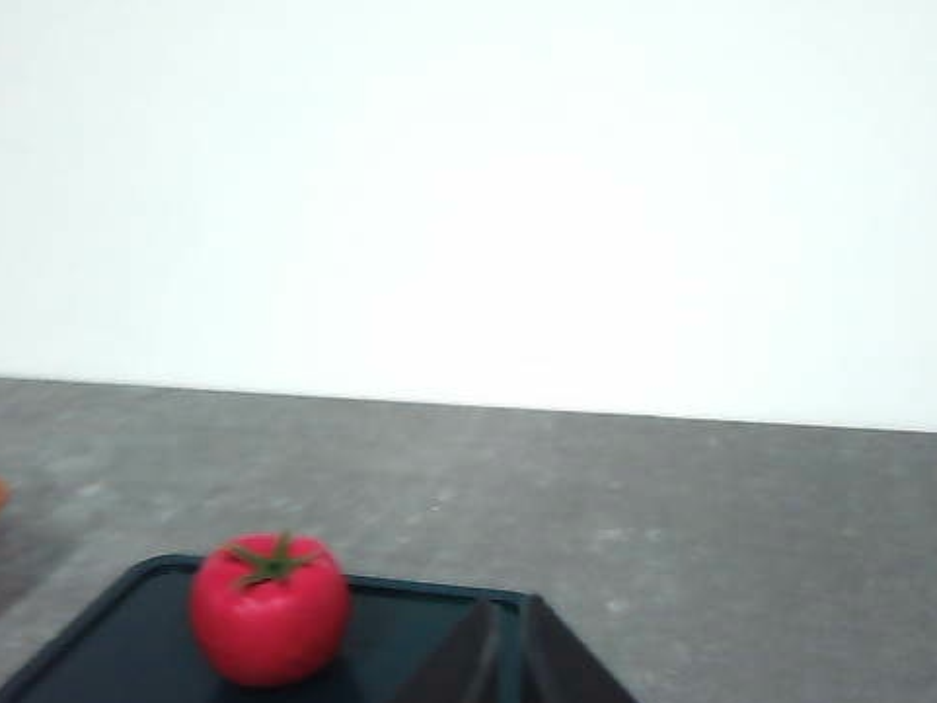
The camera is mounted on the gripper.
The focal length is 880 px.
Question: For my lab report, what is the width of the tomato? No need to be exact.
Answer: Close to 79mm.

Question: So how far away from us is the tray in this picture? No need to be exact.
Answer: Approximately 455mm.

